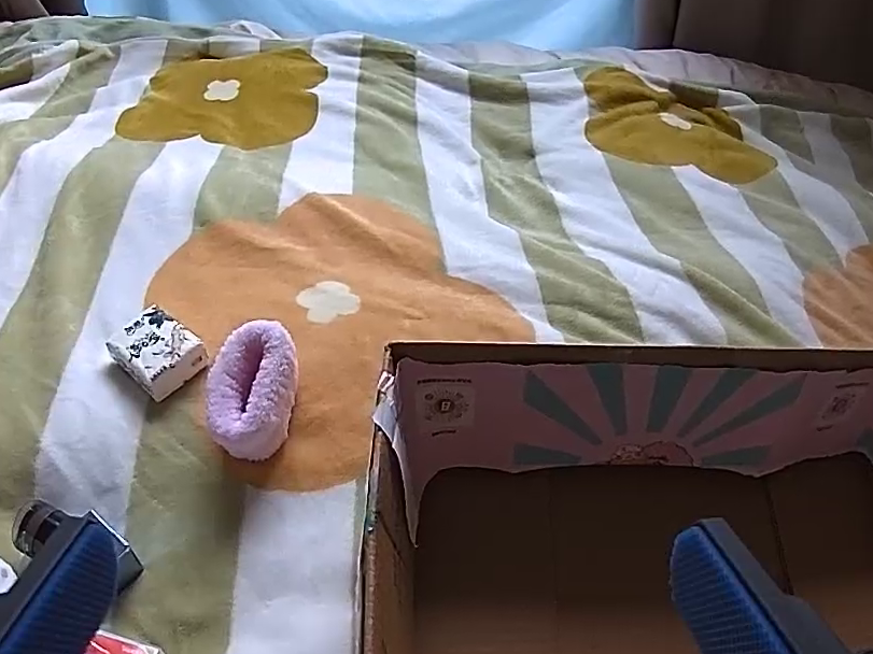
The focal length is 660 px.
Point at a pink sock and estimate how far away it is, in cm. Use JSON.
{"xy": [249, 394], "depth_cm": 38.0}
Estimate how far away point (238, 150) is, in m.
0.65
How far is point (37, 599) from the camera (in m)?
0.08
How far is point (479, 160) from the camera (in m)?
0.69
